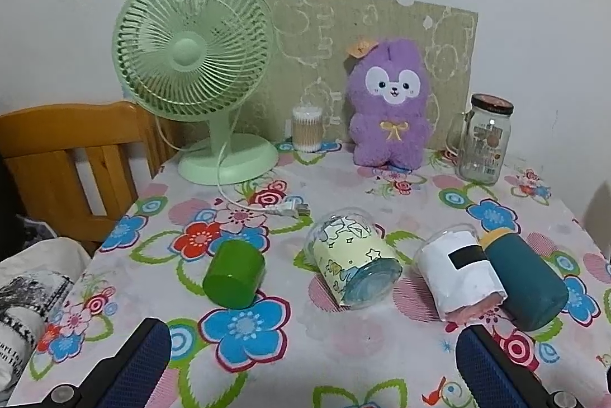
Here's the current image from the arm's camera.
<question>If something struck the mint green fan on its left as seen in the photo, would the mint green fan move toward the edge or the middle of the frame?</question>
<answer>The middle.</answer>
<question>If the camera had to dodge the mint green fan, which way should it dodge, left or right?</question>
<answer>Right.</answer>
<question>If this image were a map with north pointing down, which of the mint green fan or the solid green cup would lie further north?</question>
<answer>The solid green cup.</answer>
